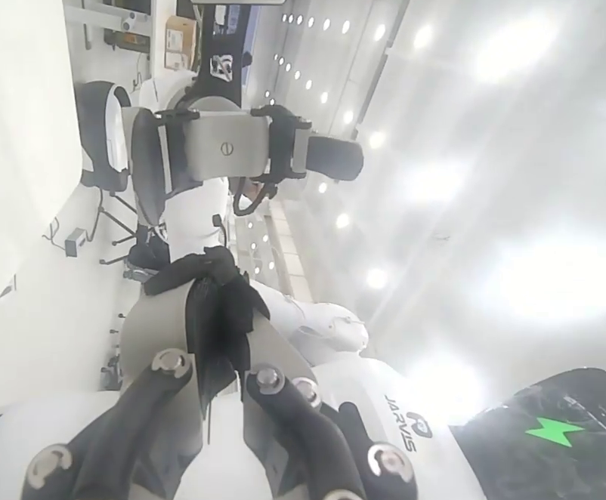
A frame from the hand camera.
Q: How far are the spot at pixel [236, 313] and the spot at pixel [485, 230] from each other in m? Roughly is fine.
A: Close to 5.2m.
Q: what depth is the spot at pixel [429, 120] at
I need it in m. Roughly is fine.
A: About 5.7m from the camera.
Q: Depth reading at the spot at pixel [485, 230] in m? Roughly is fine.
A: 4.9m.
Q: Find the distance between the spot at pixel [416, 333] and the camera. I need it in m. Roughly is fine.
A: It's 5.4m away.
Q: Guess how far the spot at pixel [386, 428] is from the lens. I need it in m. Roughly is fine.
A: About 0.4m from the camera.
Q: From the camera, how far is the spot at pixel [236, 313] in m? Roughly is fine.
A: It's about 0.1m away.
Q: Do you think the spot at pixel [153, 429] or the spot at pixel [554, 270] is closer to the camera?
A: the spot at pixel [153, 429]
